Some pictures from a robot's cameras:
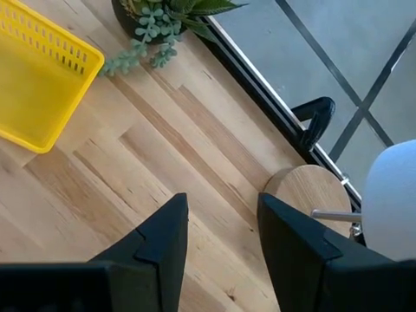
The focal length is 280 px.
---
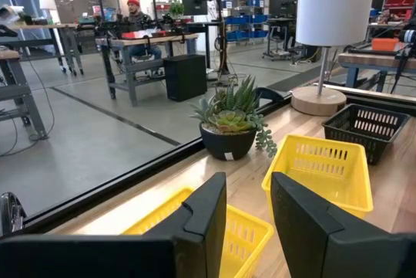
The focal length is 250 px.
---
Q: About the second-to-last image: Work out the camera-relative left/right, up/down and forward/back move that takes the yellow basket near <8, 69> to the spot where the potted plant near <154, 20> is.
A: 15.4cm right, 5.5cm up, 0.8cm forward
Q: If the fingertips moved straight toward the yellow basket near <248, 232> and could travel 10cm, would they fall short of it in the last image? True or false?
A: true
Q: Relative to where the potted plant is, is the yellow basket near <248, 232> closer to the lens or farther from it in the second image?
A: closer
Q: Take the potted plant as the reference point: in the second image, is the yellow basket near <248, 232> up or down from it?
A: down
